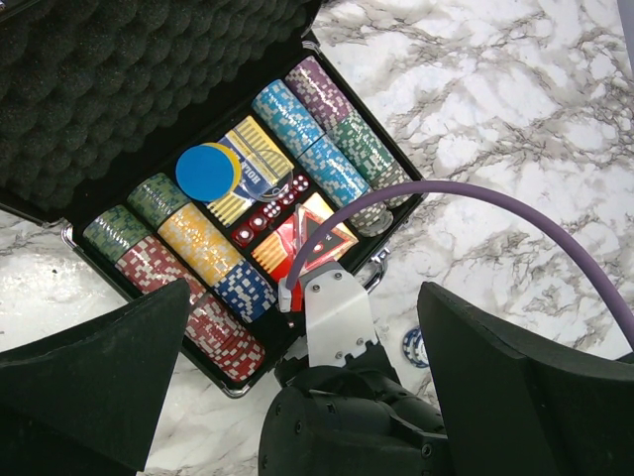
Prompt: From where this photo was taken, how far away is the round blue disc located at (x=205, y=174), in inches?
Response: 13.6 inches

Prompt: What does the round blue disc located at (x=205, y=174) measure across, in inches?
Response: 2.0 inches

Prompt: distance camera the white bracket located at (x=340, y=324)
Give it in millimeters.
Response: 272 millimeters

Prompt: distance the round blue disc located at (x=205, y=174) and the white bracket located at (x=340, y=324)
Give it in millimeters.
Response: 181 millimeters

